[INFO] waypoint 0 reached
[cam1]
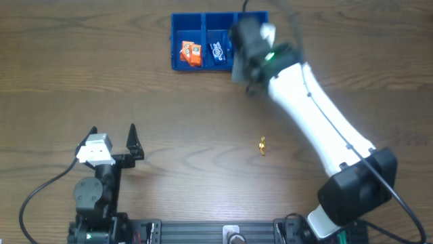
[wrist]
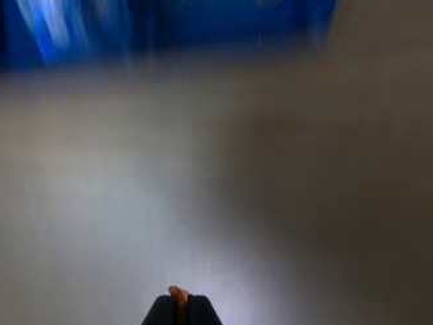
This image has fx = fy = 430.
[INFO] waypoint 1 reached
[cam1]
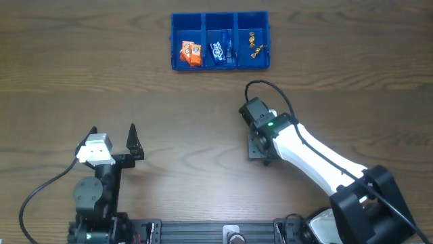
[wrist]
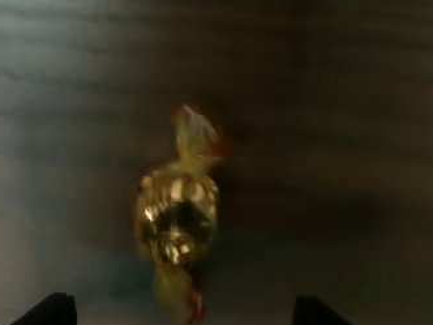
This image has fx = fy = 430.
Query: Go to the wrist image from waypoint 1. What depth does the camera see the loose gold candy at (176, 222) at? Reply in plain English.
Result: Close to 4 inches.
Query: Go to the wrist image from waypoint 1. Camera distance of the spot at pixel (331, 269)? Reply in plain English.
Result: That's 5 inches.
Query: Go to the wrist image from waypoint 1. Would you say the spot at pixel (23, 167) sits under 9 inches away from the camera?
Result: yep
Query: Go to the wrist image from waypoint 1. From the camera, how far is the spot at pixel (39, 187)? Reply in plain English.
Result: Depth: 4 inches.
